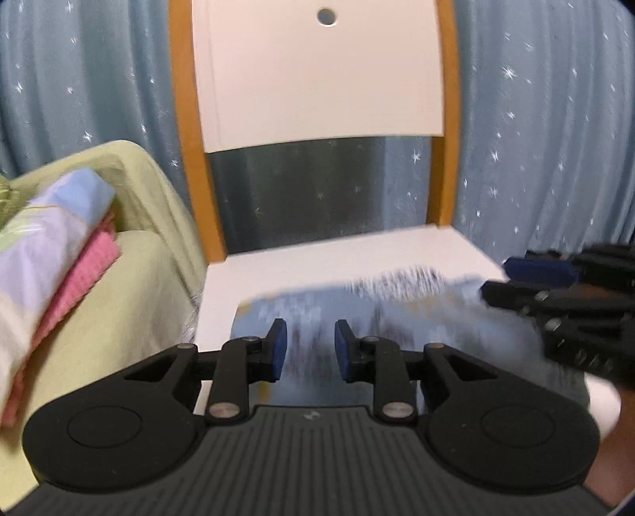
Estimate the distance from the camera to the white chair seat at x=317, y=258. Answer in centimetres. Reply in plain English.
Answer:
About 39.5 centimetres from the camera.
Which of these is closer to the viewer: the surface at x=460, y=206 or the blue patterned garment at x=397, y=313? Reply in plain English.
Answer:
The blue patterned garment at x=397, y=313 is nearer.
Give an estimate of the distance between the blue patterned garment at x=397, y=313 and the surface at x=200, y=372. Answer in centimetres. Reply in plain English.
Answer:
17.7 centimetres
